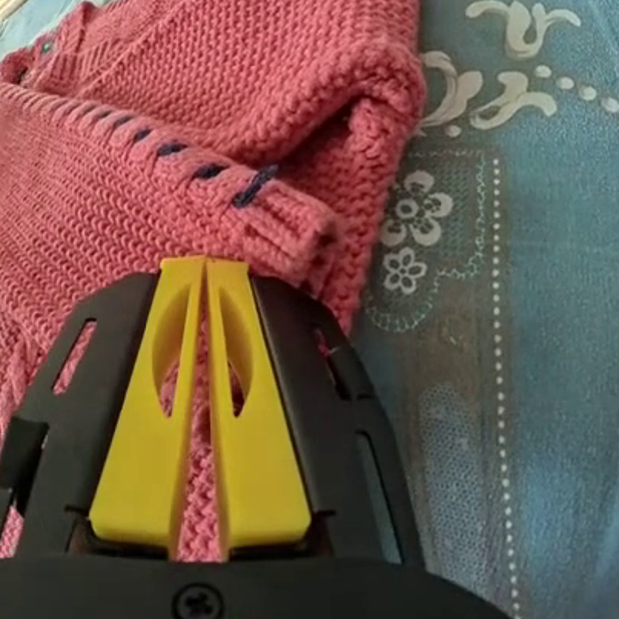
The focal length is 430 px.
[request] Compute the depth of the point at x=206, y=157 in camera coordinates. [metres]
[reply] 0.181 m
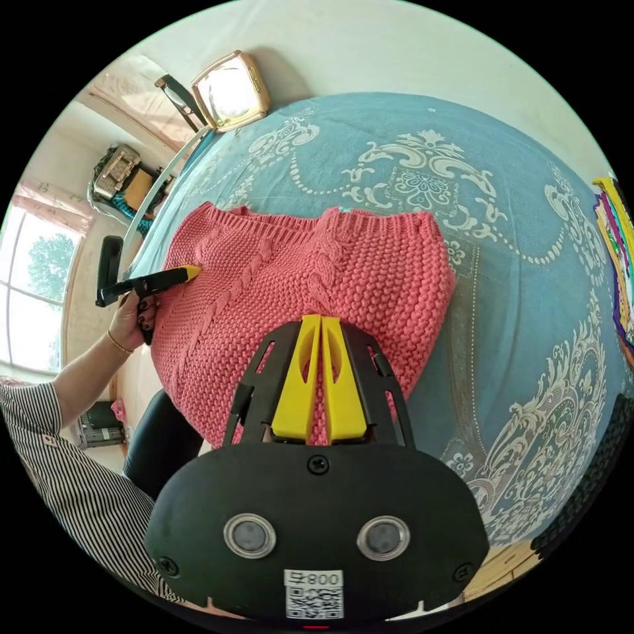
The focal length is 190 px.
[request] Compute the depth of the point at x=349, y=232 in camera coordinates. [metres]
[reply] 0.190 m
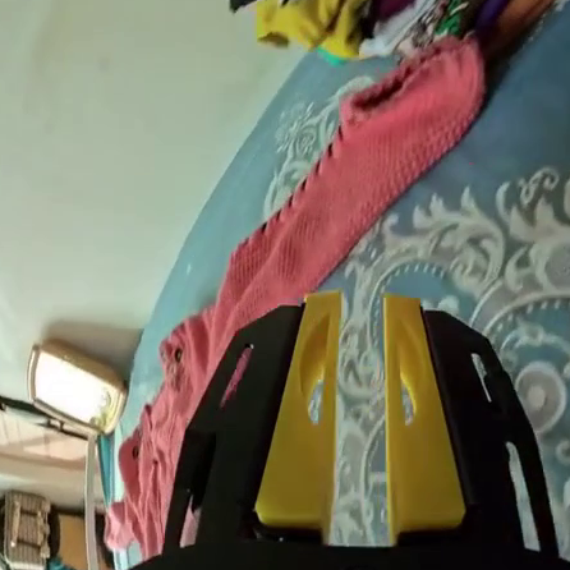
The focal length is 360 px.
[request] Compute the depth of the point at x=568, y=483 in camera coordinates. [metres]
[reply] 0.117 m
